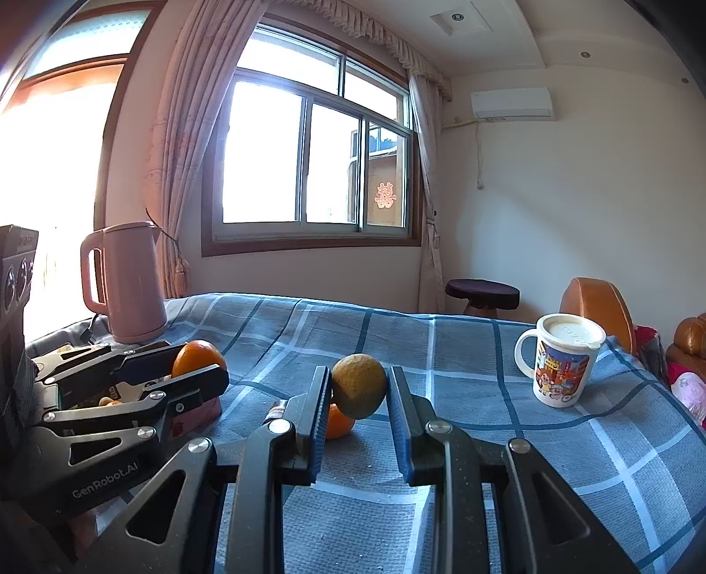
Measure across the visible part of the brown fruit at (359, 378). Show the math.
True size ≈ 2.8 cm
Edge pixels: (359, 353), (359, 419)
Size in pixels = 419 - 353 = 66 px
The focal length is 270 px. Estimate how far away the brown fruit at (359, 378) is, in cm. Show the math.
Distance from the camera = focal length * true size / size in pixels = 270 * 2.8 / 66 = 11.5 cm
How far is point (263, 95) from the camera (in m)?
1.153
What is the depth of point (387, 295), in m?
2.142
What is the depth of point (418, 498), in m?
0.157
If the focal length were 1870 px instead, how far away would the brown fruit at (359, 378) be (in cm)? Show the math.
Distance from the camera = focal length * true size / size in pixels = 1870 * 2.8 / 66 = 79.3 cm
